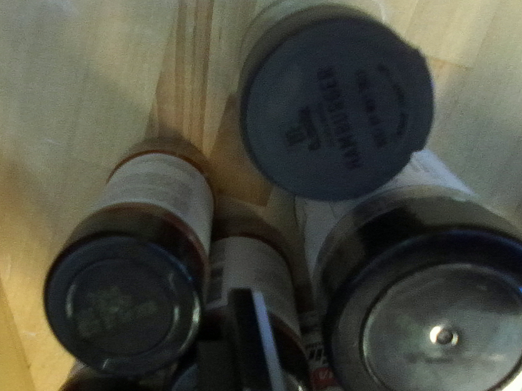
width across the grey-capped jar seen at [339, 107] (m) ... 0.041
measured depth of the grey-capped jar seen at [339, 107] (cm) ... 14.6
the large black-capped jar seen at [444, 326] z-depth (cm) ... 14.8
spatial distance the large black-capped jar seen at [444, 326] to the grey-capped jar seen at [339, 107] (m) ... 0.055
